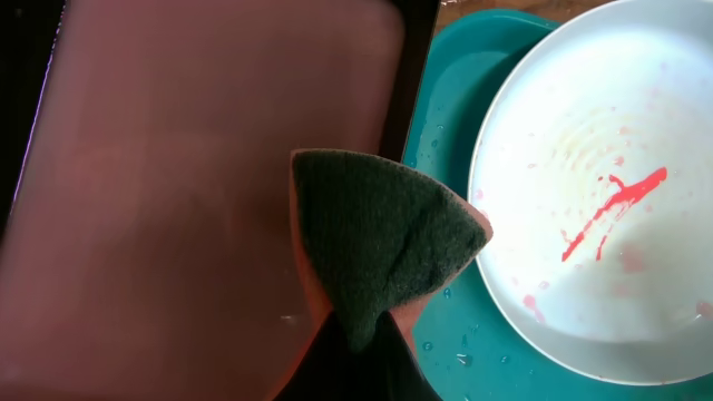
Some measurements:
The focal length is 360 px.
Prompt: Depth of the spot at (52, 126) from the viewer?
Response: Around 182 millimetres

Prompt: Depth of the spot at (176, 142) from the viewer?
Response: Around 185 millimetres

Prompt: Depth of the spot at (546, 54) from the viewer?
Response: Around 173 millimetres

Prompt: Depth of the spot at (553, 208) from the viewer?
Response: Around 191 millimetres

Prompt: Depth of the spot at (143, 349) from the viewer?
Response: Around 182 millimetres

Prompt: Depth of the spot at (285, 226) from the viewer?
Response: Around 188 millimetres

